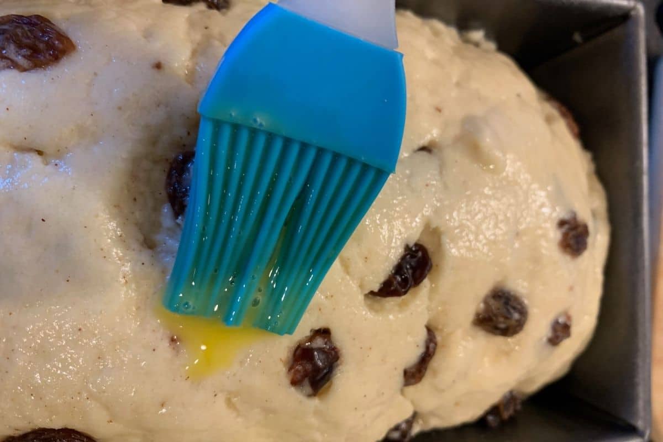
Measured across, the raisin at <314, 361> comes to 0.3 in.
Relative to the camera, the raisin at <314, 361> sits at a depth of 5.7 in.
